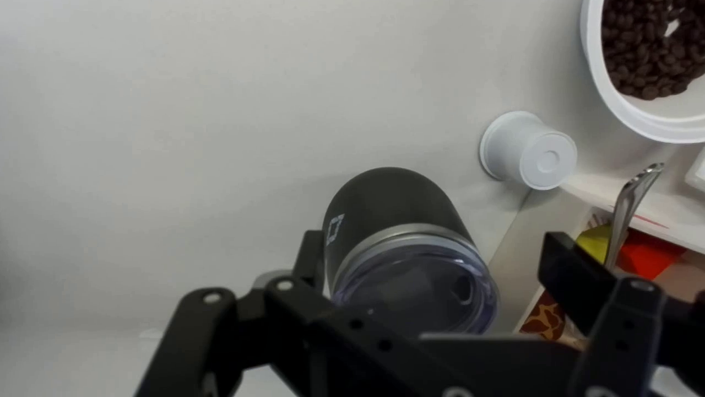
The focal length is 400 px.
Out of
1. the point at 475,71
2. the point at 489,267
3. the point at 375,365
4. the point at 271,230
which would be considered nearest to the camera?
the point at 375,365

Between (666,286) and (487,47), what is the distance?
0.229 m

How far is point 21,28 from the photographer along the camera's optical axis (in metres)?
0.238

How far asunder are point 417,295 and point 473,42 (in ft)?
0.557

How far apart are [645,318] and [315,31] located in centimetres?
22.6

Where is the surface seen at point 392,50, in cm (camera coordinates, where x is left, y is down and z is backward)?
(-2.4, -9.6, -25.9)

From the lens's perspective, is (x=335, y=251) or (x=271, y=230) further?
(x=271, y=230)

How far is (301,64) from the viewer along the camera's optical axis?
0.258 m

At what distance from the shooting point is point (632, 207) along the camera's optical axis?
233mm

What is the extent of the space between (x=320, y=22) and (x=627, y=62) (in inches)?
7.82

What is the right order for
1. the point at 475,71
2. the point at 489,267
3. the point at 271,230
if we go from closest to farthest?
1. the point at 475,71
2. the point at 271,230
3. the point at 489,267

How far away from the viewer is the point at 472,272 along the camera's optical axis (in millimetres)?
186

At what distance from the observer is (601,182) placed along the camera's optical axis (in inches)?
12.20

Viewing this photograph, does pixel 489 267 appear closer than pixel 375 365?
No

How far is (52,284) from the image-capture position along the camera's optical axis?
0.991 ft

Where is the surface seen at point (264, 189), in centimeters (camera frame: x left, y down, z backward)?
(6.5, -0.8, -28.7)

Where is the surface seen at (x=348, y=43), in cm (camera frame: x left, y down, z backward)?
(0.4, -9.9, -25.6)

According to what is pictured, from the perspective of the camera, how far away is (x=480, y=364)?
0.286 ft

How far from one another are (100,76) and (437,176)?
23.0cm

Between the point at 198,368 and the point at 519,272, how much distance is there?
254 millimetres

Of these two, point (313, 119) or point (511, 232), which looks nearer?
point (313, 119)

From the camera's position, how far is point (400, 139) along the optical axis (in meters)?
0.282

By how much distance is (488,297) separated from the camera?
19.1 centimetres
